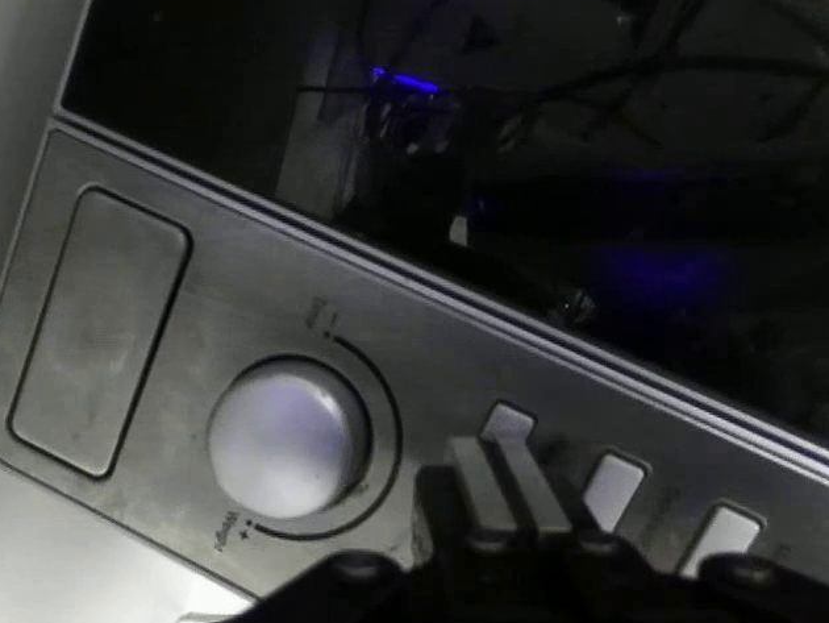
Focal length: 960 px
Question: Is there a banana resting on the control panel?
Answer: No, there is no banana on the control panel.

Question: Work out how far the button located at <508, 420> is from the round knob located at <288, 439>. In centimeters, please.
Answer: ~4.3 cm

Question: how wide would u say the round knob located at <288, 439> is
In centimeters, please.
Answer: ~3.3 cm

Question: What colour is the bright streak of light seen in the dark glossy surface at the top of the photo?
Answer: The bright streak of light is blue.

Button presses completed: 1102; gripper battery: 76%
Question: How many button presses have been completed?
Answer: 1102 button presses

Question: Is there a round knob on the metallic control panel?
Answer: Yes, there is.

